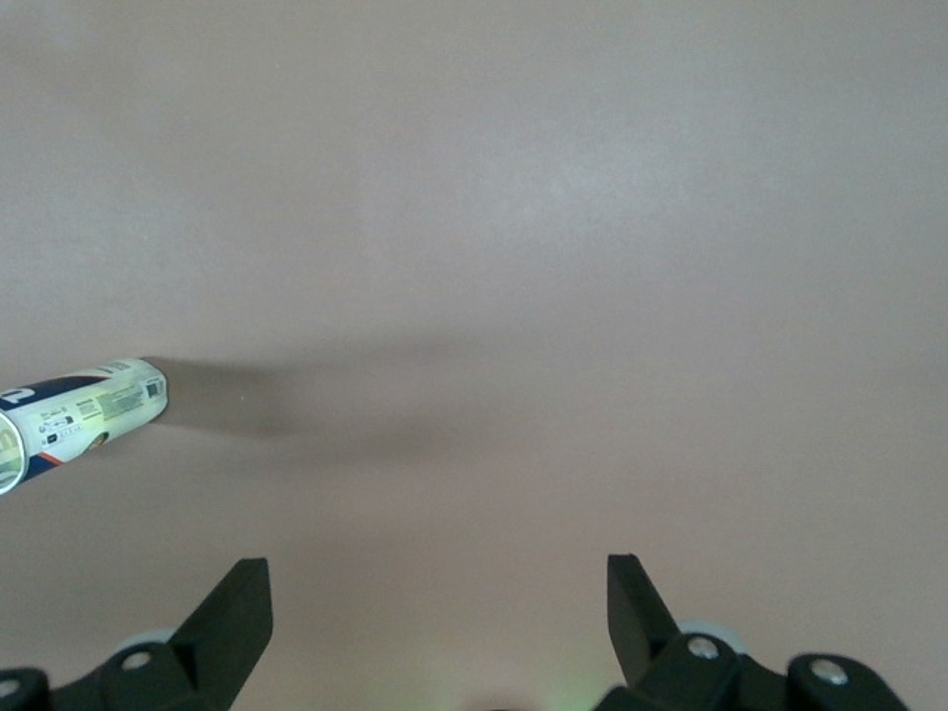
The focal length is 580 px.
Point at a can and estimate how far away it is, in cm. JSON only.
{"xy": [74, 416], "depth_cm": 48.0}
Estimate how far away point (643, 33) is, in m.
0.550
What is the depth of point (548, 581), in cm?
65.6
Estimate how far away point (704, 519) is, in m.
0.639
